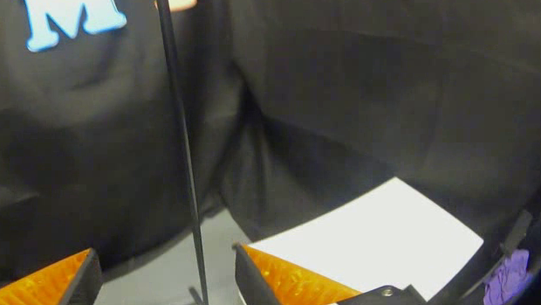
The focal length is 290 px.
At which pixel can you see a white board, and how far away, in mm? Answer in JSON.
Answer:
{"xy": [380, 239], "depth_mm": 643}

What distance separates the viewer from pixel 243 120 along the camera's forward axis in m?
1.310

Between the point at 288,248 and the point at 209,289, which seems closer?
the point at 288,248

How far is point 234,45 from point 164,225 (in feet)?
3.247

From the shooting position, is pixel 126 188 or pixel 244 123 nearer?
pixel 126 188

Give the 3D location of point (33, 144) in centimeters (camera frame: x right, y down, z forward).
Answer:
(-76.9, -1.3, 67.6)

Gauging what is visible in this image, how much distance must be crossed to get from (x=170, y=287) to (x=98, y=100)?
3.116 feet

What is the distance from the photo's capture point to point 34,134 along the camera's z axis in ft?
2.189

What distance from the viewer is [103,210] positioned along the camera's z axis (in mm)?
962

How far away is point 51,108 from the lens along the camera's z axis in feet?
2.259

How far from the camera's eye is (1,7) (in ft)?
1.537

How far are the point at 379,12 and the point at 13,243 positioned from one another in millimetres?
1539

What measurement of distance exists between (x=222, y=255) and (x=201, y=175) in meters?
0.459

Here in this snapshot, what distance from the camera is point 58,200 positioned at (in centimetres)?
80.4

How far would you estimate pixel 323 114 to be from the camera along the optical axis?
90.9 centimetres

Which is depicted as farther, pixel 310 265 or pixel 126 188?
pixel 126 188

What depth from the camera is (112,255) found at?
1.090 m

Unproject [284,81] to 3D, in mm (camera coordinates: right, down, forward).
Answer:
(59, -280, 976)
